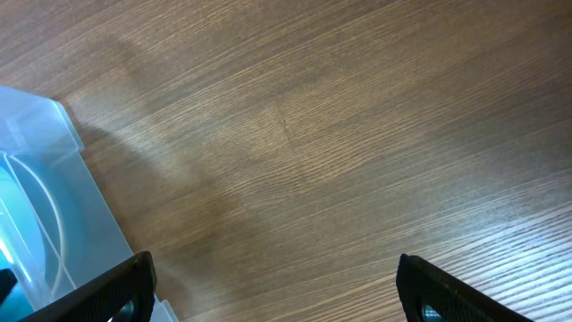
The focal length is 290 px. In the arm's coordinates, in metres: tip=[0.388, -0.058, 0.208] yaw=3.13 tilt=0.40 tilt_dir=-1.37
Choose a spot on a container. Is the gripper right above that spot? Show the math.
Container: pixel (63, 240)
Going straight down, the gripper lands at: (302, 184)
Error right in the image ≈ -0.220 m
Error up in the image ≈ -0.049 m
Image right, in the arm's axes = (cos(yaw), sin(yaw)) = (cos(3.13), sin(3.13)) = (-1.000, 0.012)
Image up, in the arm's axes = (-sin(yaw), cos(yaw)) = (-0.012, -1.000)
Move = error right × image right + error up × image up = -0.220 × (-1.000, 0.012) + (-0.049) × (-0.012, -1.000) = (0.221, 0.046) m
Goal = tip + move = (0.388, -0.058) + (0.221, 0.046) = (0.609, -0.012) m
Length of the move = √(0.221² + 0.046²) = 0.226 m
Lined up (within 0.02 m)? 0.226 ≥ 0.02, so no
